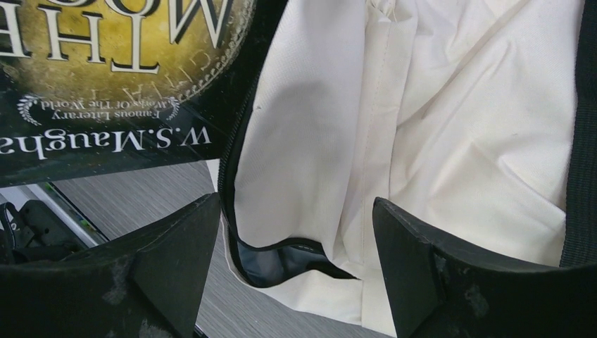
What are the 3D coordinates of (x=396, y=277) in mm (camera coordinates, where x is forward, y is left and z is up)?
(114, -36, -40)

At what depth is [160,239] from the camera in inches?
3.58

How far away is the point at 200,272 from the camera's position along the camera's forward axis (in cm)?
12.5

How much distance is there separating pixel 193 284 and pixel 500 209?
204 millimetres

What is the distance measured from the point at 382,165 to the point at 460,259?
16.3cm

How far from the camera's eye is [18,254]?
11.90 inches

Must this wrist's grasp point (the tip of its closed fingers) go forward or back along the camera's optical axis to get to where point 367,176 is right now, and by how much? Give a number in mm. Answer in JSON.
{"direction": "forward", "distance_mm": 86}

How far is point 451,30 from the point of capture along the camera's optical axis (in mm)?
228

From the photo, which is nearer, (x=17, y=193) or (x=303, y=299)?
(x=303, y=299)

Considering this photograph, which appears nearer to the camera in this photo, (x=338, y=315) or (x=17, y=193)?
(x=338, y=315)

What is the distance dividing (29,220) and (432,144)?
1.503 ft

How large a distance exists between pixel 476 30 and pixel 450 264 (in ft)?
0.727

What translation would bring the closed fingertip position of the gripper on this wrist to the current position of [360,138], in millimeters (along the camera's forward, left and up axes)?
(88, -50, 42)

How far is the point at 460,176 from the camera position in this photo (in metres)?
0.217

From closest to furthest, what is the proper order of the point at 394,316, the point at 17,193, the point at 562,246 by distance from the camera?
1. the point at 394,316
2. the point at 562,246
3. the point at 17,193

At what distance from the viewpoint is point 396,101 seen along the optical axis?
0.234 metres

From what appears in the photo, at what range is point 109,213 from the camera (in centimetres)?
36.3

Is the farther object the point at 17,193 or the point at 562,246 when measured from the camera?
the point at 17,193

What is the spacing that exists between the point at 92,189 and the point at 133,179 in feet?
0.187

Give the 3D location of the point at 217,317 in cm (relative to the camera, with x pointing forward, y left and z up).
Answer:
(32.3, 8.8, -15.8)

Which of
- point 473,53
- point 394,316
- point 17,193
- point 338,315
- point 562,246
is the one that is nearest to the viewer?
point 394,316

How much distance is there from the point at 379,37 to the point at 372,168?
0.338 feet

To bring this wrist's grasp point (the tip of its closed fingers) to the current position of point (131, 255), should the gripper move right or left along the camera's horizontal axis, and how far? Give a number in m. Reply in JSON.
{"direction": "left", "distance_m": 0.040}

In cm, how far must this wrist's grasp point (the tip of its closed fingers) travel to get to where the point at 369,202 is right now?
10.2

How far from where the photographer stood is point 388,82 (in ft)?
0.775

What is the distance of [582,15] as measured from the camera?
0.684ft

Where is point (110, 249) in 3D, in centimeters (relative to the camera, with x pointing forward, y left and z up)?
(8.2, 5.1, -2.2)
